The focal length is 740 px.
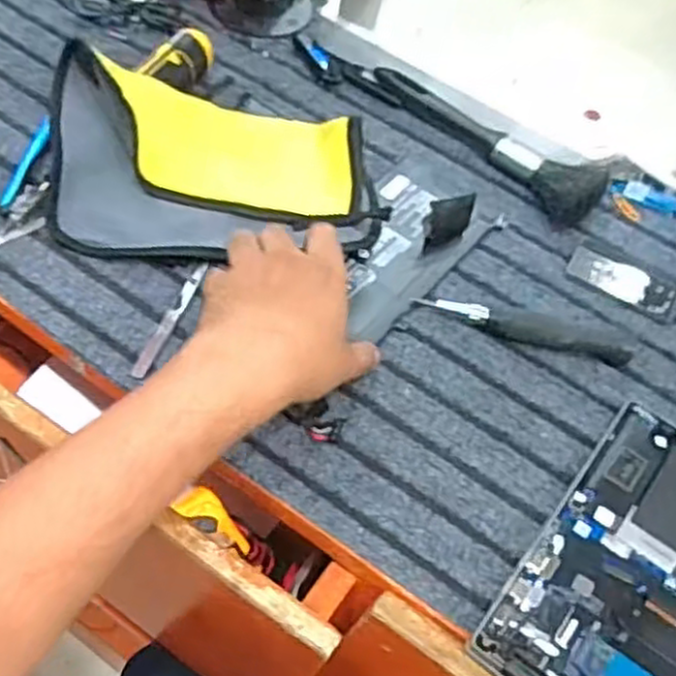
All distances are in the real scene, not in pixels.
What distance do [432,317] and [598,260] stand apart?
150 millimetres

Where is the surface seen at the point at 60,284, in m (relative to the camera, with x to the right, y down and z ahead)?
(-0.187, -0.035, 0.486)

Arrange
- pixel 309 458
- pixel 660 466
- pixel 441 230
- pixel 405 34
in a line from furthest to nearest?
1. pixel 405 34
2. pixel 441 230
3. pixel 660 466
4. pixel 309 458

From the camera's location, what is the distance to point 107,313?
0.479 m

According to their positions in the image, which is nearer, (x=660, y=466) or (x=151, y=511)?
(x=151, y=511)

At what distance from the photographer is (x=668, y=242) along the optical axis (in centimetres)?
64.6

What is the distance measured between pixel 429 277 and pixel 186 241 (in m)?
0.174

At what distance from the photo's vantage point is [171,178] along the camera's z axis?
1.767ft

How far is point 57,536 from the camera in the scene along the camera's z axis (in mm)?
297

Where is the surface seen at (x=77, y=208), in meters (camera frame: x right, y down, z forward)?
(-0.183, -0.087, 0.514)

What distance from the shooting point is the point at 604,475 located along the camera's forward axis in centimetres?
47.3

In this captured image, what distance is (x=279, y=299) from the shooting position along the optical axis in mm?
398

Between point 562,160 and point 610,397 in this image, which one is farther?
point 562,160

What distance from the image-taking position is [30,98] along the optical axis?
0.596 m

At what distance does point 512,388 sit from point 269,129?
0.848 ft

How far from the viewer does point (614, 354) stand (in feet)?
1.772

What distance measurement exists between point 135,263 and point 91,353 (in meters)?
0.081

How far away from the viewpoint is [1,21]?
25.16 inches

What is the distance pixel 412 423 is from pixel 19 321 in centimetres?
26.1

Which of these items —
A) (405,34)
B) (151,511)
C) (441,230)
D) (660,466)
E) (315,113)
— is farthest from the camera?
(405,34)

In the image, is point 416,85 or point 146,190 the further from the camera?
point 416,85

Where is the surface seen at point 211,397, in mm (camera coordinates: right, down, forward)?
(-61, 29, 342)

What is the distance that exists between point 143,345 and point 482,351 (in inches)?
9.01
